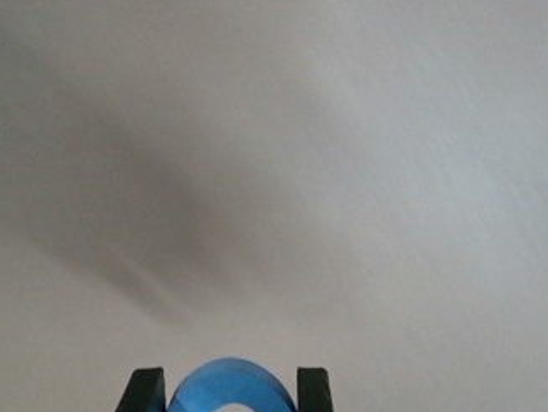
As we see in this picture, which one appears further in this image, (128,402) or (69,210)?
(69,210)

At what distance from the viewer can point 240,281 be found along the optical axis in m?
0.228

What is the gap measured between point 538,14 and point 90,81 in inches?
5.80

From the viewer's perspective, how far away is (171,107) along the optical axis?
212 mm

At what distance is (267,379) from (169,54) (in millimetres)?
109

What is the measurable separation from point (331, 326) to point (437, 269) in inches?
1.66

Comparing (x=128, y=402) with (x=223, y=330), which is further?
(x=223, y=330)

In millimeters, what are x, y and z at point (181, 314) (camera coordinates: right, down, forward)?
(-32, 38, 231)

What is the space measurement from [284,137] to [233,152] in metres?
0.018

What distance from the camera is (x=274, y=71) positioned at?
210 millimetres

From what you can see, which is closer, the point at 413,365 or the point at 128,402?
the point at 128,402

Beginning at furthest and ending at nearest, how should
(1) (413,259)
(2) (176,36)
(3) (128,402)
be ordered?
(1) (413,259) → (2) (176,36) → (3) (128,402)

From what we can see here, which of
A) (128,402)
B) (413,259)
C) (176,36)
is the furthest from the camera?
(413,259)

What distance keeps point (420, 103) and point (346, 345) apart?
0.089 meters

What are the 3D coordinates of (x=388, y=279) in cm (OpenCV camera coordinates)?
(4.0, 2.5, 22.9)

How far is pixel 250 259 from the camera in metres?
0.226

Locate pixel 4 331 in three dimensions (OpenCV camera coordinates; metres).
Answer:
(-0.095, 0.044, 0.231)

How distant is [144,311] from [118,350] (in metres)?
0.017

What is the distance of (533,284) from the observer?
0.231 m

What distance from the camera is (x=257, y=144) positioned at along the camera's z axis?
0.216 metres

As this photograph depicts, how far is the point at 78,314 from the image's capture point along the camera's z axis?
0.753ft

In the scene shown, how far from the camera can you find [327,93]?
0.698 ft

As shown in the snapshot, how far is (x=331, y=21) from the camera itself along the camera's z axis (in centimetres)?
20.7
